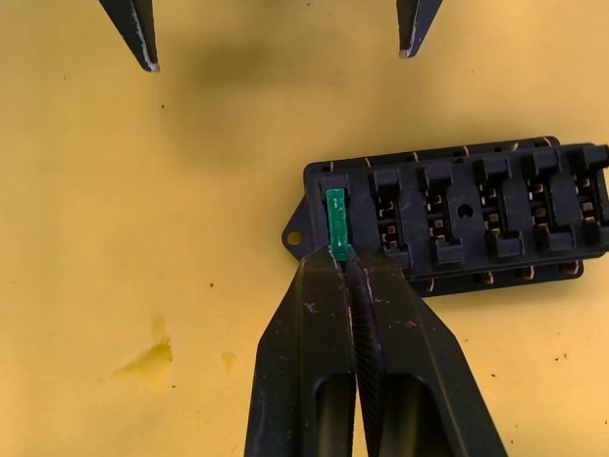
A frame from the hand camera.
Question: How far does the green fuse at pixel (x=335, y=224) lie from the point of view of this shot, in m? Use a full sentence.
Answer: Looking through the camera, the green fuse at pixel (x=335, y=224) is about 0.106 meters away.

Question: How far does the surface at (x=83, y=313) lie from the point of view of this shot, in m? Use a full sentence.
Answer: Looking through the camera, the surface at (x=83, y=313) is about 0.132 meters away.

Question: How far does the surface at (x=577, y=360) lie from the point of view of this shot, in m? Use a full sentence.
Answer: Looking through the camera, the surface at (x=577, y=360) is about 0.128 meters away.

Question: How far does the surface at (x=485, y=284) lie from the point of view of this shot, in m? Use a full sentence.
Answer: Looking through the camera, the surface at (x=485, y=284) is about 0.123 meters away.

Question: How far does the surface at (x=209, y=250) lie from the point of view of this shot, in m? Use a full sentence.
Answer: Looking through the camera, the surface at (x=209, y=250) is about 0.134 meters away.

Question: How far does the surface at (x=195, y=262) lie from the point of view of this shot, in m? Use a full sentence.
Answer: Looking through the camera, the surface at (x=195, y=262) is about 0.134 meters away.

